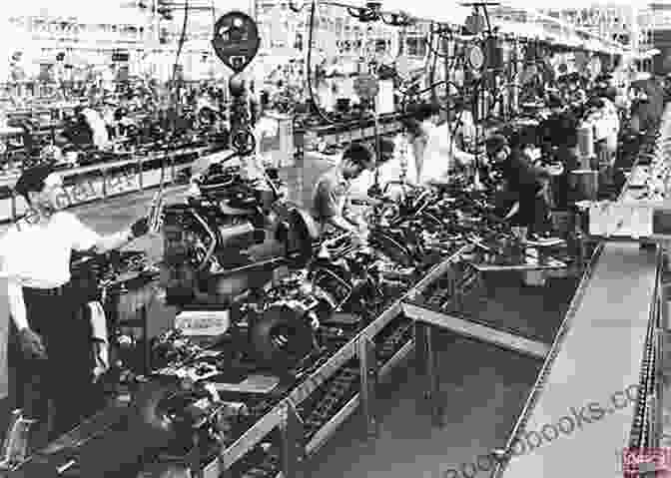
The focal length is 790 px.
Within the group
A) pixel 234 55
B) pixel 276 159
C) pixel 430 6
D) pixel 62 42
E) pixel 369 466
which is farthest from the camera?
pixel 62 42

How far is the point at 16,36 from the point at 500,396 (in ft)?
24.8

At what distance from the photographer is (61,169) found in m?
10.4

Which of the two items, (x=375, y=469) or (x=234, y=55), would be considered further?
(x=234, y=55)

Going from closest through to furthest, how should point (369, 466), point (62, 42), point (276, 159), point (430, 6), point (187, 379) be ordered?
1. point (187, 379)
2. point (369, 466)
3. point (430, 6)
4. point (276, 159)
5. point (62, 42)

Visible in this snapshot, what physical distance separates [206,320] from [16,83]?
12311mm

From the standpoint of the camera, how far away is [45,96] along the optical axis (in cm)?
1543

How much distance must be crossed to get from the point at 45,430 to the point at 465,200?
3.46 metres

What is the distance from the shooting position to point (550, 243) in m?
5.07

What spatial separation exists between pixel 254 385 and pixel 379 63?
886 centimetres

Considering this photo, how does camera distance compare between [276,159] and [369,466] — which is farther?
[276,159]

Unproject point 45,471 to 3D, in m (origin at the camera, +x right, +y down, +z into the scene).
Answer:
(-0.99, 0.79, 2.71)

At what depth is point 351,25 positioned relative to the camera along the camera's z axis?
1188 cm

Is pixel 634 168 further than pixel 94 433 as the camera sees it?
Yes

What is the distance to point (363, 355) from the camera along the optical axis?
3732mm

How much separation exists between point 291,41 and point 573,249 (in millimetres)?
6448

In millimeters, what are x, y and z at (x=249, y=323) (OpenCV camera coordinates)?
(-393, 386, 3607)

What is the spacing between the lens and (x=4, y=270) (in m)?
3.27

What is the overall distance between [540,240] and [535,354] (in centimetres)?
203

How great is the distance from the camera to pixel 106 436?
10.1 ft

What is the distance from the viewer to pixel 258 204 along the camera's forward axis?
446cm

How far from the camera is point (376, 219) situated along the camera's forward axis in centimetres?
500

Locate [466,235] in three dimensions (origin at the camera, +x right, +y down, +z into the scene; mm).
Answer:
(893, -27, 5398)
